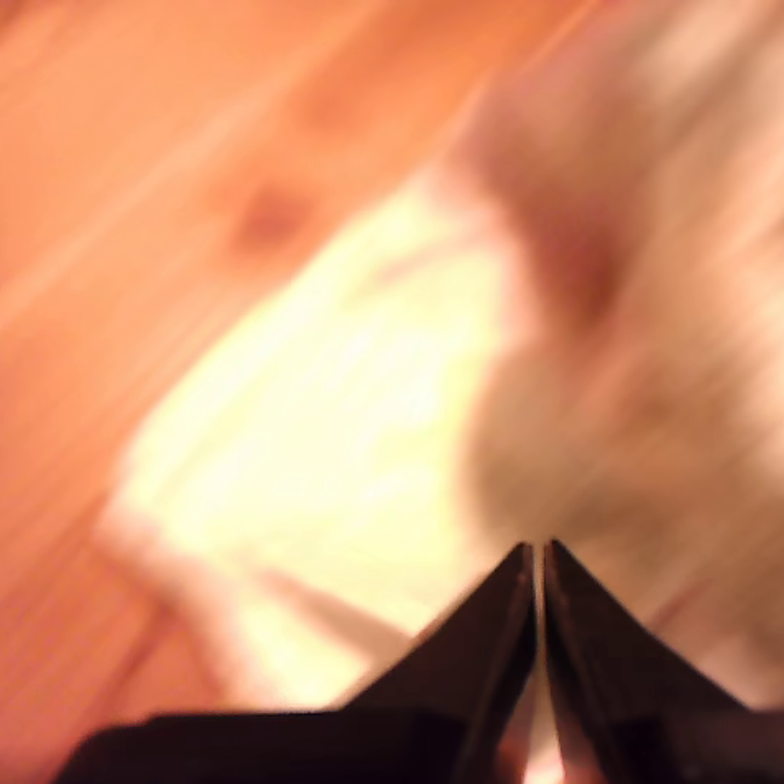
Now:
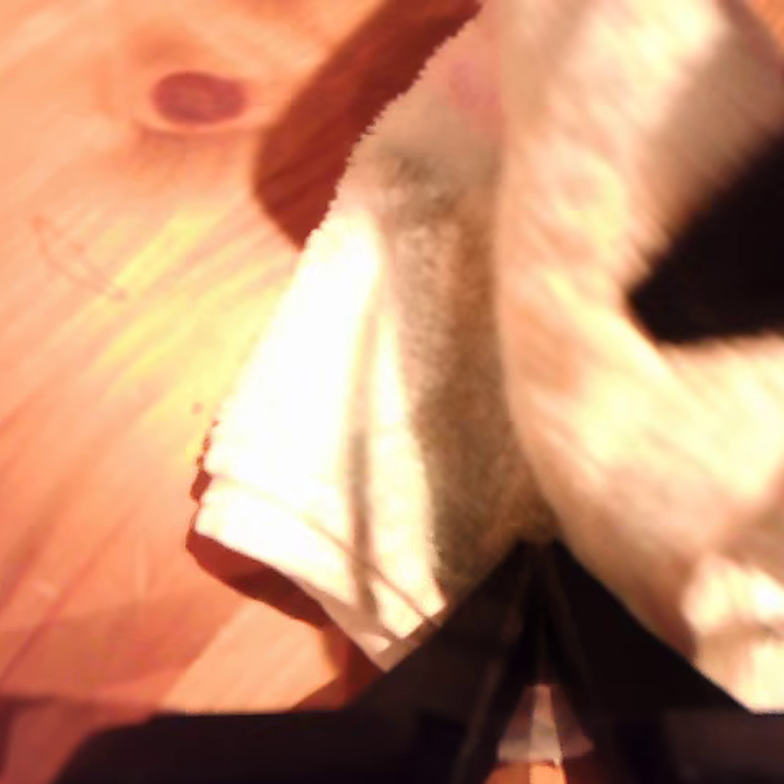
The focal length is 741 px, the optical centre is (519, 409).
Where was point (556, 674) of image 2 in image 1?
on the gripper
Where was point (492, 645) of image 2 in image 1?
on the gripper
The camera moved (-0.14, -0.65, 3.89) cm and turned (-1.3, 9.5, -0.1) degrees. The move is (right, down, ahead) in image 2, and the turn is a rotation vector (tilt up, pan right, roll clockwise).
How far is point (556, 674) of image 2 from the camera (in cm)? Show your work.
Match in image 1: it moves with the camera, so can't triangulate
Depth ≈ 11.4 cm
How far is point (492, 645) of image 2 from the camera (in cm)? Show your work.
Match in image 1: it moves with the camera, so can't triangulate
Depth ≈ 9.4 cm
